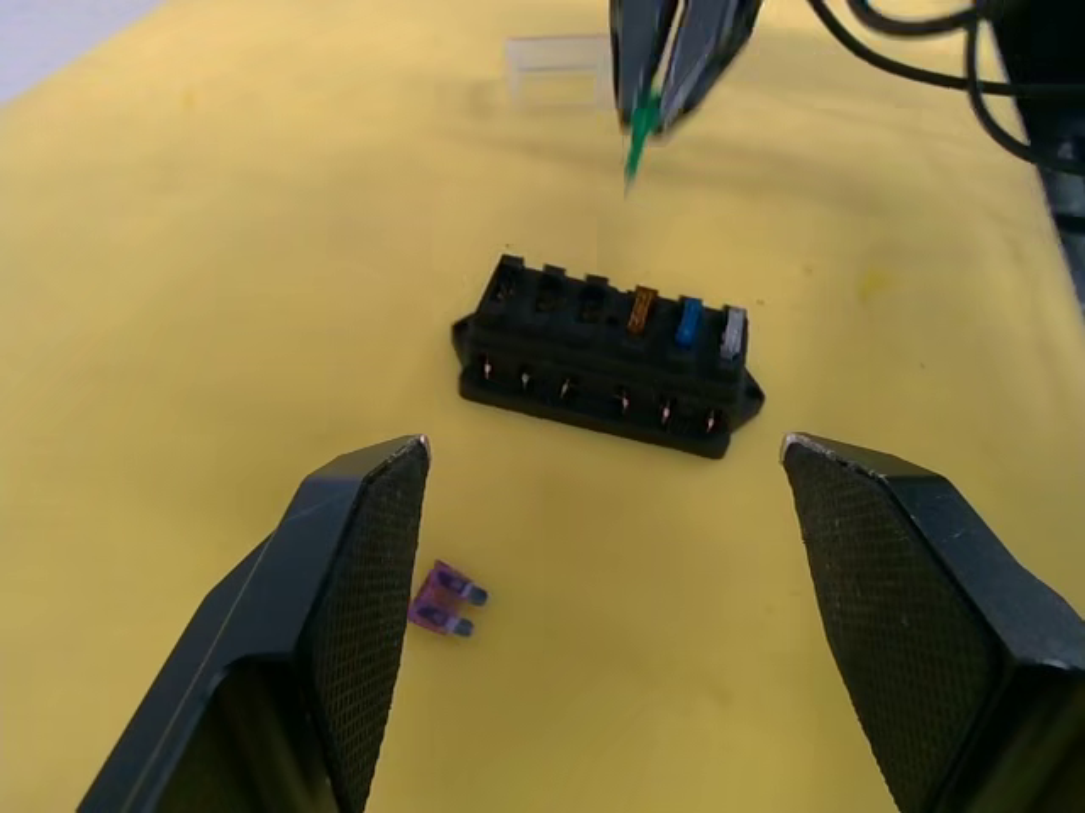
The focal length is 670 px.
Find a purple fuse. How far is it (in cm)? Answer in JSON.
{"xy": [445, 603], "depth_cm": 17.7}
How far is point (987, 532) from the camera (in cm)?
6.6
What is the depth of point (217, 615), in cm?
6.0
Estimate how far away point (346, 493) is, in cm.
7.2
